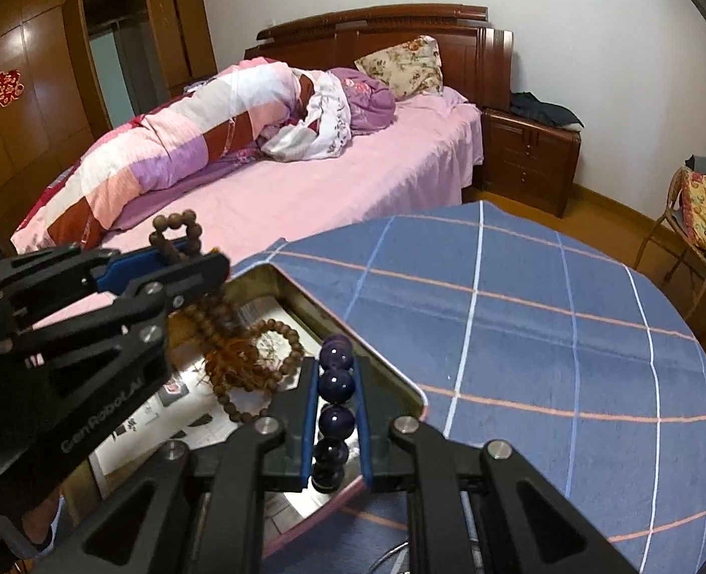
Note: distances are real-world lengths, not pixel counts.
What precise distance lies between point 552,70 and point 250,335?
6.457 feet

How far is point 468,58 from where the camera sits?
1199 mm

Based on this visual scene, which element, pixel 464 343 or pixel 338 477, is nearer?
pixel 338 477

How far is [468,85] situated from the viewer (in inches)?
50.66

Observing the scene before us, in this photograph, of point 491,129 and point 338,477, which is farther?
point 491,129

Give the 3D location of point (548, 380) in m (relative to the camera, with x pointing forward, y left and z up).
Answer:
(0.174, -0.137, -0.064)

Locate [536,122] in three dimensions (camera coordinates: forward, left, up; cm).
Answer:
(117.9, -93.8, 82.0)

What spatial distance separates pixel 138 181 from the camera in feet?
2.090

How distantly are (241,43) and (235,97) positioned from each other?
2.190 metres

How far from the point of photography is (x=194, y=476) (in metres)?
0.058

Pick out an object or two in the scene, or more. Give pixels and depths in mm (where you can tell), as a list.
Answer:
- blue checked cloth (541, 337): 198 mm
- dark purple bead bracelet (336, 417)
- open metal tin (379, 362)

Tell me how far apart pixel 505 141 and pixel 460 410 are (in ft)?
5.064

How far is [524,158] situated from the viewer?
1.270m

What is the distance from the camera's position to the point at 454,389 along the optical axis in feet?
0.600

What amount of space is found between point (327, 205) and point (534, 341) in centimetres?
53.0

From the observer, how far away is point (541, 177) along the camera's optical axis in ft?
4.180

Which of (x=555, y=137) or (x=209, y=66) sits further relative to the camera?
(x=209, y=66)

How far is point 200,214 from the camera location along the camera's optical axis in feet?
2.175
